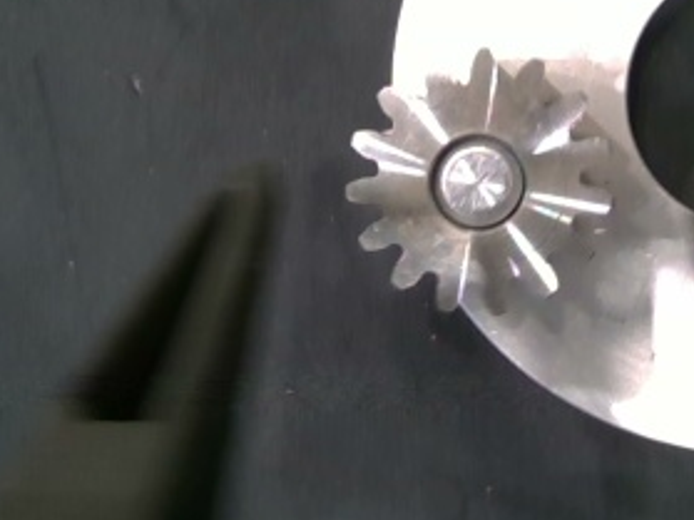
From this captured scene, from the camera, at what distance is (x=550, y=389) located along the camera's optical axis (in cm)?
15.7

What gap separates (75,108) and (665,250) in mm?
122

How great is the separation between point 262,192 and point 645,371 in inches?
3.32

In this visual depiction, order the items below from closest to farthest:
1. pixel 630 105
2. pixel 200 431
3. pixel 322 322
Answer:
pixel 200 431 < pixel 630 105 < pixel 322 322

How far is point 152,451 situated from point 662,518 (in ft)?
0.412

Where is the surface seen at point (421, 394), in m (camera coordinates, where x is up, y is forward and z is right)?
(-0.028, 0.169, 0.016)

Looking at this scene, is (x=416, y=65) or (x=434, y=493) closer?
(x=416, y=65)

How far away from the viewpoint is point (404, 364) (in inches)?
6.63

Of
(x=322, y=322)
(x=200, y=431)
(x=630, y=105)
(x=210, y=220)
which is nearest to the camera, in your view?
(x=200, y=431)

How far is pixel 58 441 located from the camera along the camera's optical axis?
80mm

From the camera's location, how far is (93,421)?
0.267ft

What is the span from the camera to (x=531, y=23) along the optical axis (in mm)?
147

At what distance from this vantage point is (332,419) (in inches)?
6.84

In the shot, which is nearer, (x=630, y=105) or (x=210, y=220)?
(x=210, y=220)

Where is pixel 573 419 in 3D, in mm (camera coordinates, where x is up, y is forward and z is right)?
(-33, 164, 47)

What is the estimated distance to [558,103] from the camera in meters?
0.114

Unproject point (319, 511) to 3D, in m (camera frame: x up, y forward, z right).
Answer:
(-0.054, 0.178, -0.005)

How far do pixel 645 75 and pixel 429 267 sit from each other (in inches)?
2.52

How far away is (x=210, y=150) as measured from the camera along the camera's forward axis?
0.548 feet

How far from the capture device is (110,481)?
75 millimetres

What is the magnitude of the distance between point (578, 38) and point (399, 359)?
7.3 centimetres

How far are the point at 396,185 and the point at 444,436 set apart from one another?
0.235ft

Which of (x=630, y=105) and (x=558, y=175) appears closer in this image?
(x=558, y=175)
